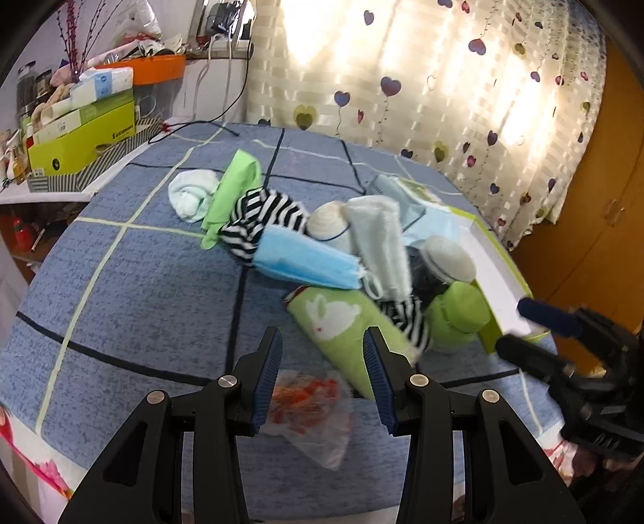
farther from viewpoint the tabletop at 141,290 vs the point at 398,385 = tabletop at 141,290
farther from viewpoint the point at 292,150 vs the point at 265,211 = point at 292,150
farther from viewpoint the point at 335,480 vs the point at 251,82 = point at 251,82
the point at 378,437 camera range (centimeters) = 13.5
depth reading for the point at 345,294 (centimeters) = 17.5
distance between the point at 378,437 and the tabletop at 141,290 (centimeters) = 20.9
